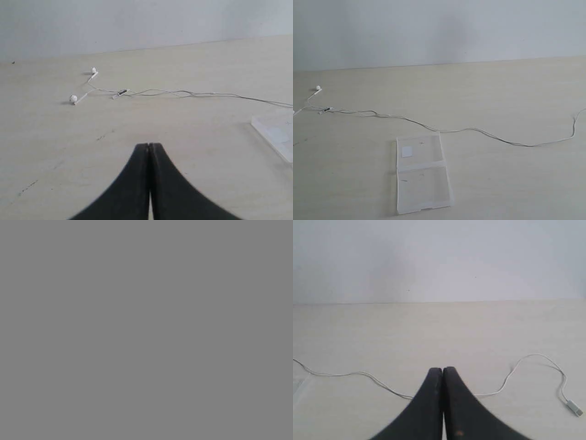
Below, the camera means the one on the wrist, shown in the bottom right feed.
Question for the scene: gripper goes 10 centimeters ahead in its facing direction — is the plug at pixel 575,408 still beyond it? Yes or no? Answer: yes
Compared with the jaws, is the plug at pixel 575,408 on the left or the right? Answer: Pretty sure it's right.
